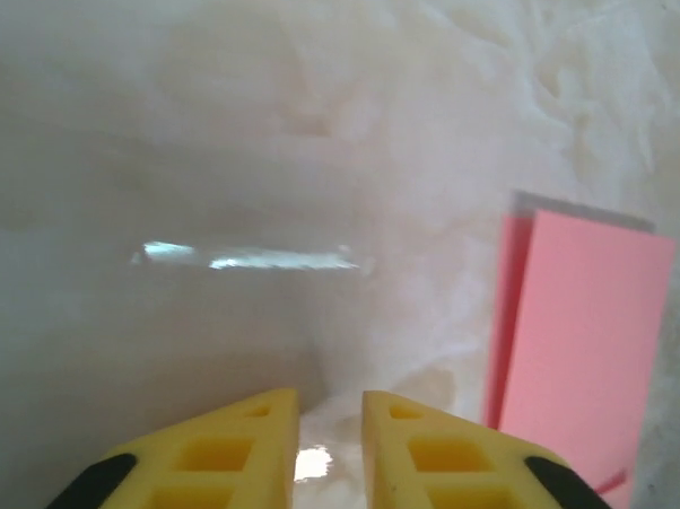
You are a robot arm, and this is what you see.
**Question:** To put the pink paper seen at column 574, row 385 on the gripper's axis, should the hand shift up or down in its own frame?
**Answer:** down

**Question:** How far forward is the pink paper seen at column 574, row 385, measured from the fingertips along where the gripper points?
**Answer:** 5.0 centimetres

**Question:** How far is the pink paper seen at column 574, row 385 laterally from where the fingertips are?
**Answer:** 8.6 centimetres right

